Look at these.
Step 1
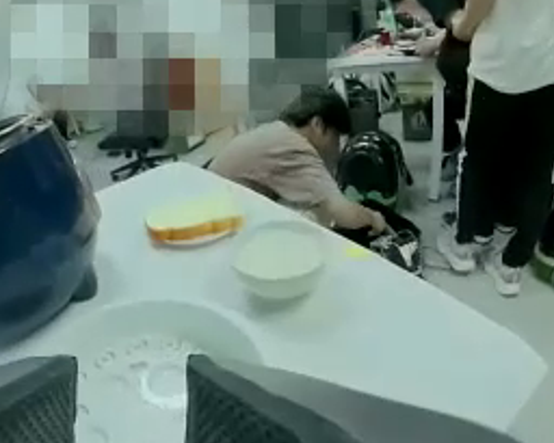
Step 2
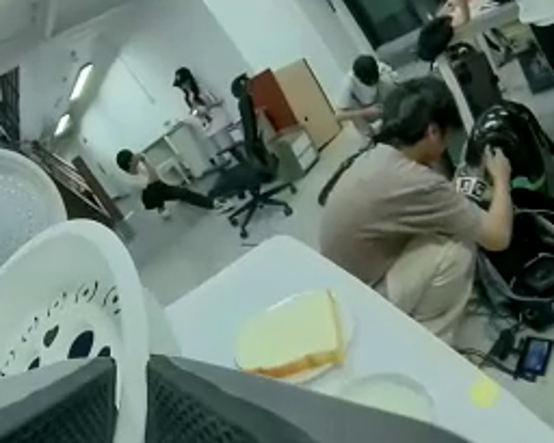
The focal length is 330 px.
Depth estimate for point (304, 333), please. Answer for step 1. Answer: 30.2 cm
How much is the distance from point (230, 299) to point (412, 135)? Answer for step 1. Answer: 269.2 cm
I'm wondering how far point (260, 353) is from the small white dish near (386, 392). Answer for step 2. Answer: 16.2 cm
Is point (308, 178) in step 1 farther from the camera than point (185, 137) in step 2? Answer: No
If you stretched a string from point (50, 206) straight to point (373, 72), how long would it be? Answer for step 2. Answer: 248.4 cm
